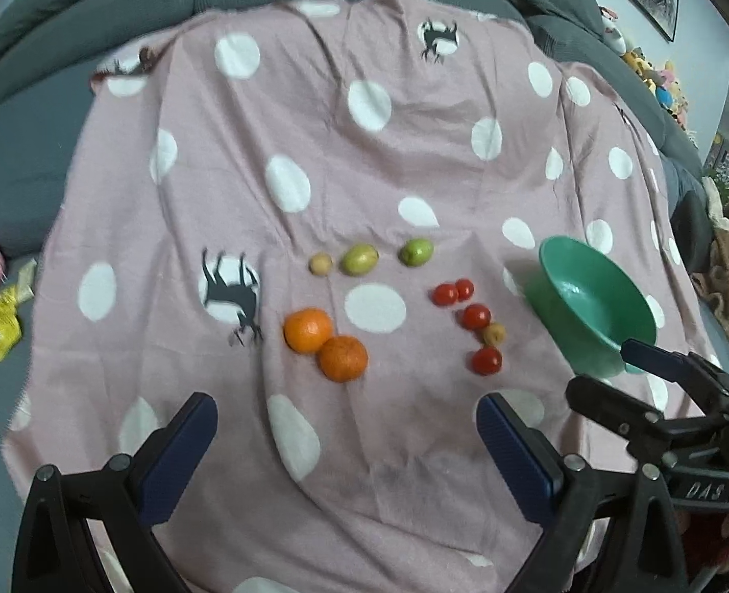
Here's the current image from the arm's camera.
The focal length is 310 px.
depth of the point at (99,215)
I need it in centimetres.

27.5 cm

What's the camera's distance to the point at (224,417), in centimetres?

22.9 cm

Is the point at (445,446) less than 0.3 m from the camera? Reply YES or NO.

YES

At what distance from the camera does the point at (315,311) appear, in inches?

11.3 in

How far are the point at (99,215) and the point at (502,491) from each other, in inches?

20.4 in

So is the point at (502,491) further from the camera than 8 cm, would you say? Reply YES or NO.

YES

